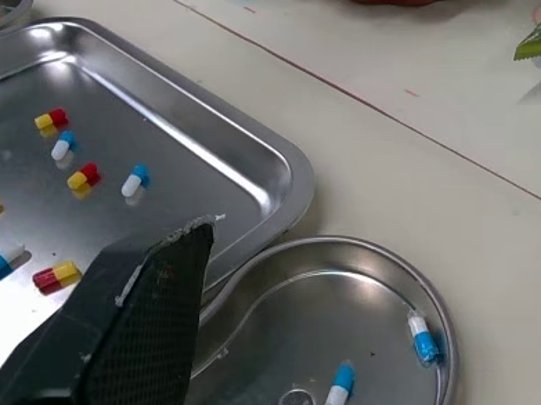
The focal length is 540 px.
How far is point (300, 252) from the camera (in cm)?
25.0
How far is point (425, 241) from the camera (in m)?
0.271
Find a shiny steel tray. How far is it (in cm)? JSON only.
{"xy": [213, 159], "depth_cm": 32.4}
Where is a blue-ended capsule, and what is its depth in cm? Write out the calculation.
Location: (428, 353)
Edge pixels: (409, 311), (432, 362)
Size in pixels = √((432 − 409)² + (362 − 311)²) = 56 px
Actual size ≈ 2.4 cm
Distance = focal length × actual size ÷ size in pixels = 540 × 2.4 ÷ 56 = 23.1 cm
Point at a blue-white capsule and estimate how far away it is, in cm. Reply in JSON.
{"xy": [342, 387], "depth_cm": 21.8}
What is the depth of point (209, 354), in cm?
22.6
